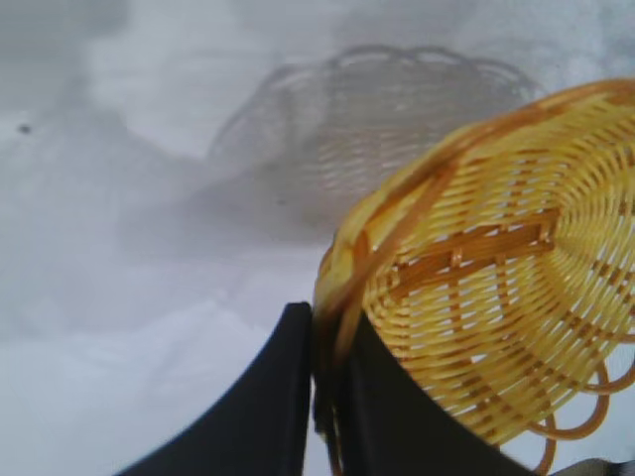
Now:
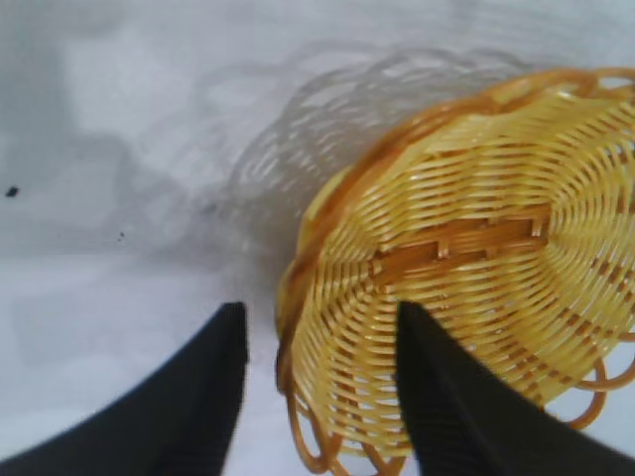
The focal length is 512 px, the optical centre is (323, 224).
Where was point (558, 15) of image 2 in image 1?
out of view
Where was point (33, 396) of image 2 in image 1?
[42, 303]
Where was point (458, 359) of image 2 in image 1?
on the gripper
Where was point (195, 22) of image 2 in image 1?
out of view
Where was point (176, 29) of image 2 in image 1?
out of view
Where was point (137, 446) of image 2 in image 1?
on the gripper
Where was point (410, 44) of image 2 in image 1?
out of view
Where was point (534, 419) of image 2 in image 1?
on the gripper
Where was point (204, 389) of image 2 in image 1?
on the gripper
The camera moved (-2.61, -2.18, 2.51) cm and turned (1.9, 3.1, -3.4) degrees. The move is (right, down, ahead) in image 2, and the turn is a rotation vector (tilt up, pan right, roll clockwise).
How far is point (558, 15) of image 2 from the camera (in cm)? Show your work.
In image 1: out of view, so can't triangulate
Depth ~ 18.5 cm
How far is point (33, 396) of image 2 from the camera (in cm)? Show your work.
In image 1: (42, 303)
Lens distortion: small
Without the rotation = (42, 303) rotated by (-1.9, -3.1, 3.4) degrees = (-2, 305)
Parallax in y = 305 - 396 = -91 px
Pixels from centre = 305 - 224 = 81 px
Depth = (focal length * move down - pixels from centre * move ahead) / parallax = (512 * (-2.18) - 81 * 2.51) / (-91) = (-1116.16 - 203.31) / (-91) = -1319.47 / (-91) = 14.5 cm
